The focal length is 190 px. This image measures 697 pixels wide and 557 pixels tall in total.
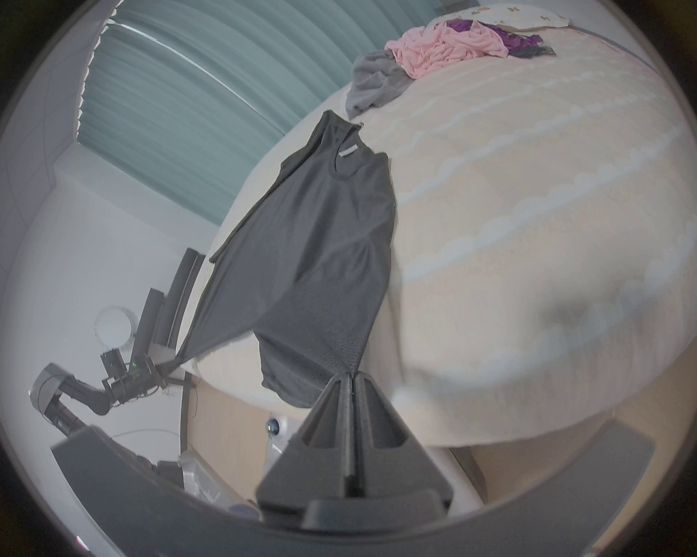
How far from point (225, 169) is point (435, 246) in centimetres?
229.7

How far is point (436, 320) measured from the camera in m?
0.11

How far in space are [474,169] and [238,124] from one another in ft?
6.43

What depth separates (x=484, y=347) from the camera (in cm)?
8.3

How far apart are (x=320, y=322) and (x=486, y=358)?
0.11m

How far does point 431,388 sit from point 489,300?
59 millimetres

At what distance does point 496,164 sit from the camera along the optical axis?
11.2 centimetres

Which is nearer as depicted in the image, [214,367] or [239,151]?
[214,367]

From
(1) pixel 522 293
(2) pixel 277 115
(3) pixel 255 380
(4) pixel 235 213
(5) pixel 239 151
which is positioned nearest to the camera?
(1) pixel 522 293

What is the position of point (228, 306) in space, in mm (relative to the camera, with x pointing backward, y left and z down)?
(-298, 214, 51)

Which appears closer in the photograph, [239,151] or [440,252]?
[440,252]

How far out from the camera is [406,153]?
184 mm

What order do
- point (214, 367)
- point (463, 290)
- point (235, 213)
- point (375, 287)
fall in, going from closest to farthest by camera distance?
1. point (463, 290)
2. point (375, 287)
3. point (214, 367)
4. point (235, 213)

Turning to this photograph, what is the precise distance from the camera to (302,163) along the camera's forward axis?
390 mm

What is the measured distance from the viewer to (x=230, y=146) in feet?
4.50

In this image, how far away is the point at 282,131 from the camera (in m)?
1.31

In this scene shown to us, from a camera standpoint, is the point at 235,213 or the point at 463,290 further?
the point at 235,213

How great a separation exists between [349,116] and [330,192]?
28.3 centimetres

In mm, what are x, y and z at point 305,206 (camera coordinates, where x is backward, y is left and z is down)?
(-272, 67, -109)

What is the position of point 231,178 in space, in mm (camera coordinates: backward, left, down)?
(-1704, 1281, -1092)

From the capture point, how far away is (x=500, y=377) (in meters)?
0.07

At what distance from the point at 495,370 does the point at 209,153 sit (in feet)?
7.75

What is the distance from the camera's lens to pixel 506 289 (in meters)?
0.09
